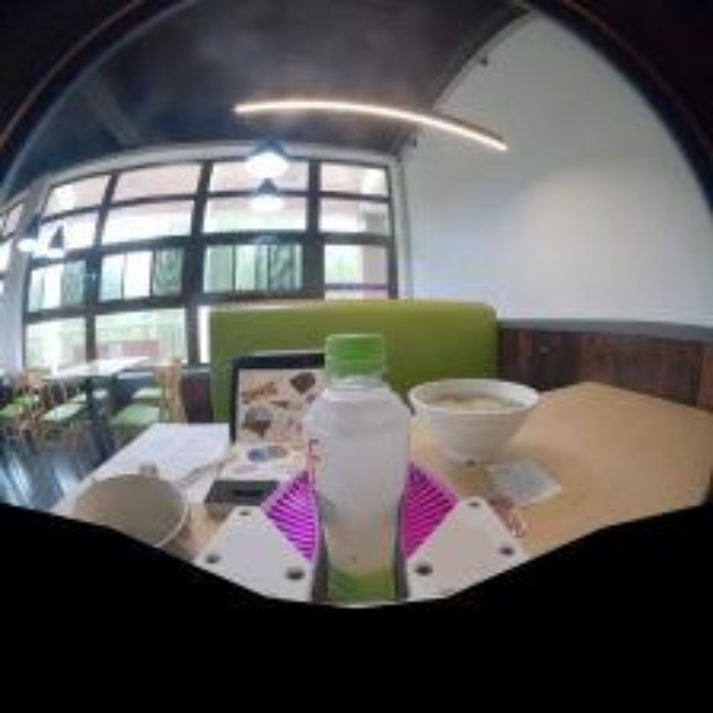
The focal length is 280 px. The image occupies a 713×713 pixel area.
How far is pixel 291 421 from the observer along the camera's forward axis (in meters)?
0.556

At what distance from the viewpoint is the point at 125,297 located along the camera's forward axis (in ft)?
7.552

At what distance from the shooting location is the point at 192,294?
2.714 m

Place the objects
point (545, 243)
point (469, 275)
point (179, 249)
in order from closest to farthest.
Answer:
point (545, 243), point (469, 275), point (179, 249)

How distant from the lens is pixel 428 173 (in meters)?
2.568

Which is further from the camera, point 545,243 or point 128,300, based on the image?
point 128,300

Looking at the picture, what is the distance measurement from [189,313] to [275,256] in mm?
1235

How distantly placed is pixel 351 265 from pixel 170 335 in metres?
2.461

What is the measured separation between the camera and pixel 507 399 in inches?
16.23

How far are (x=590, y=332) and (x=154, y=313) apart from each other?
11.971 feet

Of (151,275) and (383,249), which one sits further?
(383,249)

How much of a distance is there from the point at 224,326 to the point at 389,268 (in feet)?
10.377

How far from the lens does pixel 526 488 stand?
270 mm

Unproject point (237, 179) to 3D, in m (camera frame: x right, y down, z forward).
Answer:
(-1.531, -2.245, 2.786)

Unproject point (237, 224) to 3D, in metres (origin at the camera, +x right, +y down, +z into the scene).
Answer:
(-1.450, -1.588, 2.881)

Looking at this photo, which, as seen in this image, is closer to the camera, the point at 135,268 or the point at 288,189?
the point at 135,268

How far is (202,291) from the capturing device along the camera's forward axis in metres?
2.767

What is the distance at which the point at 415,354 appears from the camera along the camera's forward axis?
136.2 centimetres

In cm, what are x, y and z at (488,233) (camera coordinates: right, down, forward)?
(96.0, -88.9, 173.4)

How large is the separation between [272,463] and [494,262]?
190.8cm

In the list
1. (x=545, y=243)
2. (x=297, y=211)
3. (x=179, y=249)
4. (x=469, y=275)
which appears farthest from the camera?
(x=297, y=211)

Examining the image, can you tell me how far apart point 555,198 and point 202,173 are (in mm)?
3714

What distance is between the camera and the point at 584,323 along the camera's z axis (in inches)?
31.53
